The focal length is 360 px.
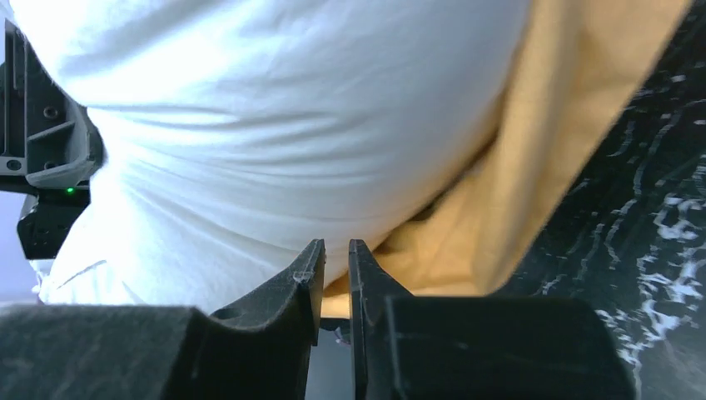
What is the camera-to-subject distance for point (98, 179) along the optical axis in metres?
0.171

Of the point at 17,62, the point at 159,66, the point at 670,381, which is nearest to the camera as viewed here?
the point at 159,66

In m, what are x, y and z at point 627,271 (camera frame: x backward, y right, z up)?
(-0.359, 0.276, -0.068)

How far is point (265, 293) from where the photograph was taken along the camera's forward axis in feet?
0.288

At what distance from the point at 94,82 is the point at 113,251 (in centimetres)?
9.0

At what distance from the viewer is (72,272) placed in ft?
0.681

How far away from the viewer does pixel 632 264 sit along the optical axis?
356mm

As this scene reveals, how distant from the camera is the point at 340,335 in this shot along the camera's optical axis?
2.460 ft

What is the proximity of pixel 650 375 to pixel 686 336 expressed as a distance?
0.163 ft

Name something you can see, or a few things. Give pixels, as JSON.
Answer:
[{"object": "pillowcase", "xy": [516, 167]}, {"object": "pillow", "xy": [275, 109]}]

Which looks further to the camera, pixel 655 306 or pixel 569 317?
pixel 655 306

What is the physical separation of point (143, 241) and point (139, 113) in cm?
6.8

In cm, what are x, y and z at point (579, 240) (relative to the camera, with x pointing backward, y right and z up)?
(-39.8, 25.1, -4.1)

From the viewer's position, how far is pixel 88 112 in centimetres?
15.2

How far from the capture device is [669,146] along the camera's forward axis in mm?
342

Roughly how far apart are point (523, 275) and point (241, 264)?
380 mm

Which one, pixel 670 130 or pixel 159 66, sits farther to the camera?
pixel 670 130

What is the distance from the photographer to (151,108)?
13.3 cm
